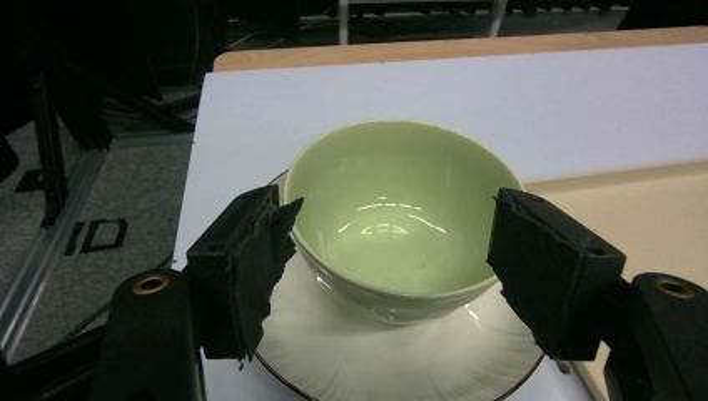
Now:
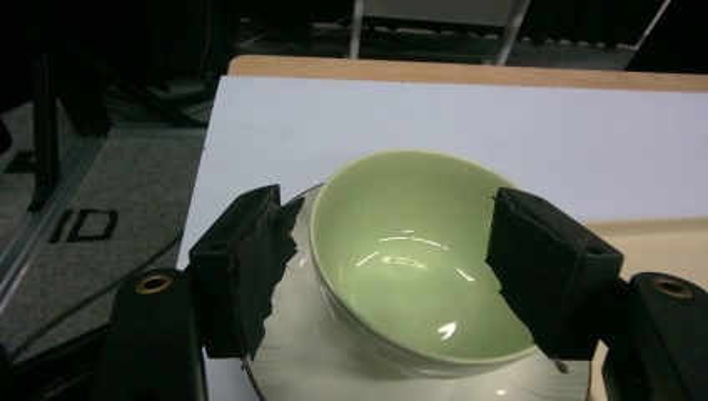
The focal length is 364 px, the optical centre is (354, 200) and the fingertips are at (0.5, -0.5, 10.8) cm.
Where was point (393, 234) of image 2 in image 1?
[372, 202]
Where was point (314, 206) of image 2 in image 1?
[287, 177]
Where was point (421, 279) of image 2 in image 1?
[402, 242]
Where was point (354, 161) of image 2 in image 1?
[325, 134]
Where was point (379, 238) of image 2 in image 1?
[358, 206]
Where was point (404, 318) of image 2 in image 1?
[388, 274]
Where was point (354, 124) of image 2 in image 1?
[336, 106]
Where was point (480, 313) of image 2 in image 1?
[455, 261]
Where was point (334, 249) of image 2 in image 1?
[314, 218]
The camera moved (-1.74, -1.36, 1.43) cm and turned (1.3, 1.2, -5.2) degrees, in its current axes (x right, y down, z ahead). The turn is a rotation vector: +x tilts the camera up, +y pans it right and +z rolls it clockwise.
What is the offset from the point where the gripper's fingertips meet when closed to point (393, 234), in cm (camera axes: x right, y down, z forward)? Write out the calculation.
Same point in image 1: (372, 202)
Lens distortion: small
With the camera's turn undone = (372, 202) rotated by (-1.3, -1.2, 5.2) degrees = (364, 212)
Parallax in x = 364 - 393 = -29 px
Pixels from centre = 364 - 354 = 10 px
Depth = (focal length · move right - pixels from centre · move ahead) / parallax = (364 · (-1.74) - 10 · 1.43) / (-29) = (-633.36 - 14.3) / (-29) = -647.66 / (-29) = 22.3 cm
Right of the camera = (x - centre x) · depth / focal length = (393 - 354) · 22.3 / 364 = 2.4 cm
Down from the camera = (y - centre y) · depth / focal length = (234 - 200) · 22.3 / 364 = 2.1 cm
Offset = (right, down, depth) - fingertips = (2.4, 2.1, 22.3) - (0.5, -0.5, 10.8) = (1.9, 2.6, 11.5) cm
If I closed now, would that point be between the fingertips? no
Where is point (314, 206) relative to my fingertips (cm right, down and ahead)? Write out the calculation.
Same point in image 1: (287, 177)
Lens distortion: small
With the camera's turn undone = (287, 177) rotated by (-1.3, -1.2, 5.2) degrees = (281, 179)
Parallax in x = 281 - 314 = -33 px
Pixels from centre = 281 - 354 = -73 px
Depth = (focal length · move right - pixels from centre · move ahead) / parallax = (364 · (-1.74) - (-73) · 1.43) / (-33) = (-633.36 - (-104.39)) / (-33) = -528.97 / (-33) = 16.0 cm
Right of the camera = (x - centre x) · depth / focal length = (314 - 354) · 16.0 / 364 = -1.8 cm
Down from the camera = (y - centre y) · depth / focal length = (206 - 200) · 16.0 / 364 = 0.3 cm
Offset = (right, down, depth) - fingertips = (-1.8, 0.3, 16.0) - (0.5, -0.5, 10.8) = (-2.3, 0.8, 5.2) cm
If I closed now, would that point be between the fingertips? no
